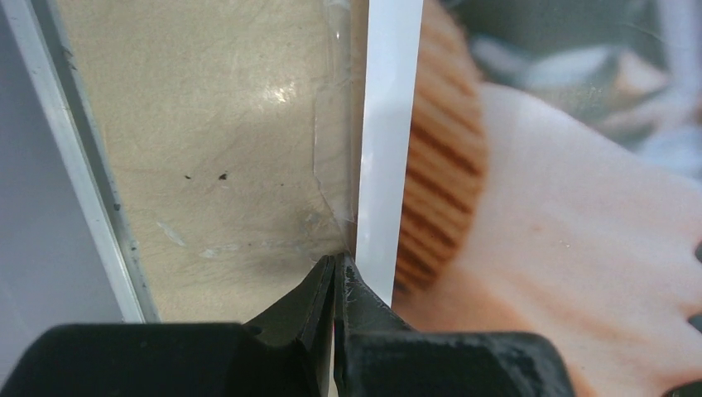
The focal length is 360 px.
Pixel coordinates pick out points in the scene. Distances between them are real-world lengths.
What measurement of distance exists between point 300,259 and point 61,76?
0.105 meters

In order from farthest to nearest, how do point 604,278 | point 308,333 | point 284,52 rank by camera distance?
point 604,278 → point 284,52 → point 308,333

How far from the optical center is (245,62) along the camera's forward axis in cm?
11.8

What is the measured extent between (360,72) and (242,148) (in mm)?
50

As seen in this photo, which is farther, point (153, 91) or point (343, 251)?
point (343, 251)

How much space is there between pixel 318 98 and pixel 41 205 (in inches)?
4.68

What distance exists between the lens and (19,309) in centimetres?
14.7

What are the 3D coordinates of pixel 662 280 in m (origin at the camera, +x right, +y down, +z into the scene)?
(0.125, 0.032, 0.143)

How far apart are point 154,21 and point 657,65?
0.162 metres

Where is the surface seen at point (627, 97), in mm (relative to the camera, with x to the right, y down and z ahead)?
(91, -35, 118)

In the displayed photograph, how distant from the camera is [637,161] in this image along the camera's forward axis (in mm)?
125

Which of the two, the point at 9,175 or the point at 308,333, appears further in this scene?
the point at 9,175

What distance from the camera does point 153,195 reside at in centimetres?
13.3

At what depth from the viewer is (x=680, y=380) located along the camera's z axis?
6.62 inches

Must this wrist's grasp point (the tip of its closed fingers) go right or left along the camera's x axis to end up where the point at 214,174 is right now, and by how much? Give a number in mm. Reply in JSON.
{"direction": "left", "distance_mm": 45}

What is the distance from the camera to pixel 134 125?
12.3 centimetres

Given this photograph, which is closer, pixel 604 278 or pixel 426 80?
pixel 426 80

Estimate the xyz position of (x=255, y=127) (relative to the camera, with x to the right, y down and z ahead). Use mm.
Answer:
(-36, -26, 126)

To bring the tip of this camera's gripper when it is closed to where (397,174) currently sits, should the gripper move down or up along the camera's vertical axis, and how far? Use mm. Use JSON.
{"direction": "up", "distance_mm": 35}

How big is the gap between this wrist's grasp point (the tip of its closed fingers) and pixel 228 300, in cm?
5.1

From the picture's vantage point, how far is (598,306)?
0.486 feet

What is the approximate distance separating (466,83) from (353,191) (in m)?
0.055

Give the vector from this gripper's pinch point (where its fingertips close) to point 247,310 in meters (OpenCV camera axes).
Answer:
(-0.040, 0.022, 0.007)

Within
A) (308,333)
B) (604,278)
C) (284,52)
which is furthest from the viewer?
(604,278)

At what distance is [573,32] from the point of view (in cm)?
11.2

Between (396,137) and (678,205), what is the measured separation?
0.109 m

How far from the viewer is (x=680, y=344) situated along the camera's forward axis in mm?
157
